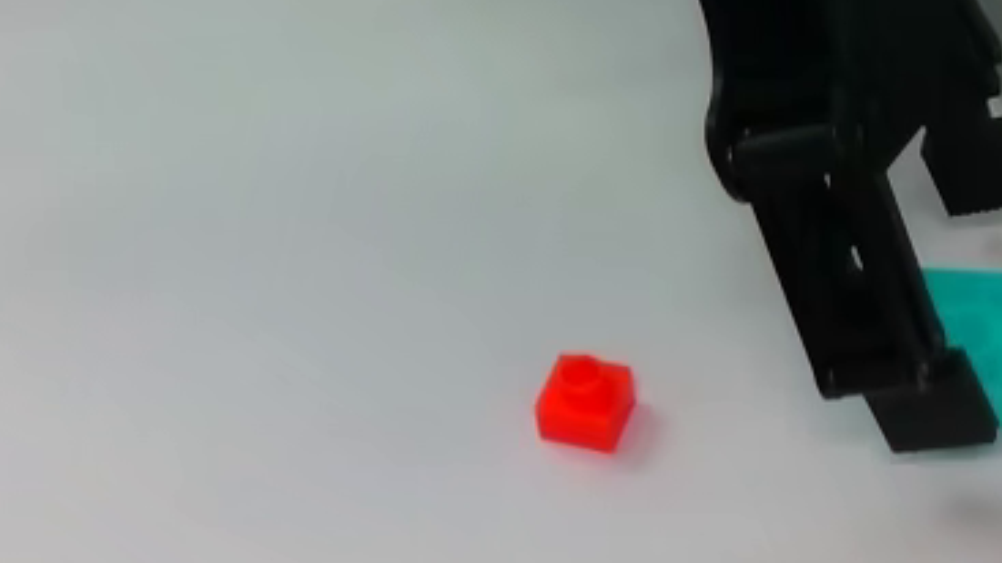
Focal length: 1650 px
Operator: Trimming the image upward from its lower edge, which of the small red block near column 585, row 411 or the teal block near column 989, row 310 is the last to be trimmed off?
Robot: the teal block
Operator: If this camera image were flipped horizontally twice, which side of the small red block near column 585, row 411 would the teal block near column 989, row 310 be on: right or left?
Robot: right
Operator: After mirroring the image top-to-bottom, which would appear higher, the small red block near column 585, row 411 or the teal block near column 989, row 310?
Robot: the small red block
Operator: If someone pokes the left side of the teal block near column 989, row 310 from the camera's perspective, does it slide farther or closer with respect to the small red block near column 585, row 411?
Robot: farther
